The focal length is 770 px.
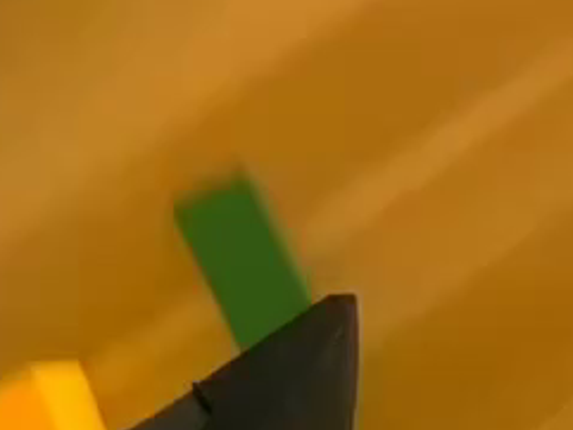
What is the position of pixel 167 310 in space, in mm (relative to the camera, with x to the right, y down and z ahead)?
(-35, 29, 247)

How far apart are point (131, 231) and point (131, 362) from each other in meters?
0.040

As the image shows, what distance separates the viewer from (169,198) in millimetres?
253

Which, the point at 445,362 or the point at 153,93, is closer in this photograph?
the point at 445,362

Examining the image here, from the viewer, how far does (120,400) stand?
0.244 metres

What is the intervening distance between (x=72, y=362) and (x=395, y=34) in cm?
14.5

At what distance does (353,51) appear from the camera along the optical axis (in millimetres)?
256

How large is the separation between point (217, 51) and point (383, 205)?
0.246 feet

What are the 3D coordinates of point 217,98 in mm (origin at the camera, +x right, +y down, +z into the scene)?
(-21, -38, 257)

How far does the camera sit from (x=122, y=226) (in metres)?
0.253

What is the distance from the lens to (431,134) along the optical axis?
0.248 metres

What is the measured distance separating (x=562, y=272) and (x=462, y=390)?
0.050 metres

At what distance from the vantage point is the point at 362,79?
254 mm

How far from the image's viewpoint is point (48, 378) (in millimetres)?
226

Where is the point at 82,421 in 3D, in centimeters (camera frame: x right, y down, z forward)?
(-5.6, 5.8, 23.1)

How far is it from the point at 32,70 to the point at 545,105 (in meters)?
0.168

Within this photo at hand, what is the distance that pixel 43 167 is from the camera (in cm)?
25.9

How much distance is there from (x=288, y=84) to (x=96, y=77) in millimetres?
62

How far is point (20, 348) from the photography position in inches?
9.83
